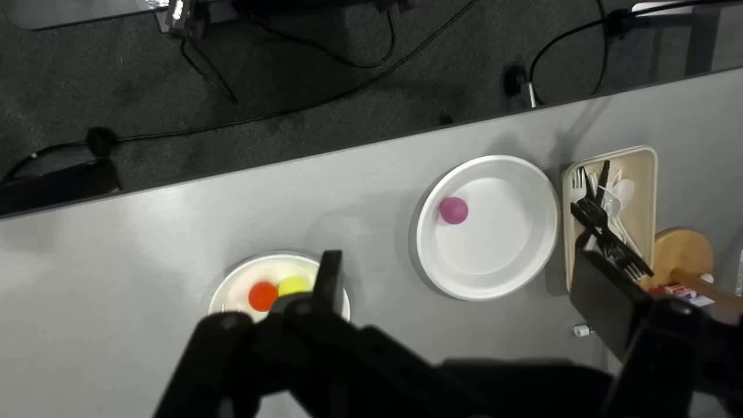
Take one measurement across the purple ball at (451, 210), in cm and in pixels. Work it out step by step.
True size ≈ 4.0 cm
Endpoints: (439, 210), (468, 210)
Size in pixels = 468 - 439 = 29 px
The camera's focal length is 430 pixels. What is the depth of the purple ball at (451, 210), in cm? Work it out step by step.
Depth = focal length × true size / size in pixels = 430 × 4.0 / 29 = 59.3 cm
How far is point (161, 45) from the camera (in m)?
1.135
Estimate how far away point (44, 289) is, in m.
0.539
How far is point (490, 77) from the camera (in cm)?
134.7
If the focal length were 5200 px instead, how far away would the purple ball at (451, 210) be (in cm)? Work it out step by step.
Depth = focal length × true size / size in pixels = 5200 × 4.0 / 29 = 717.2 cm
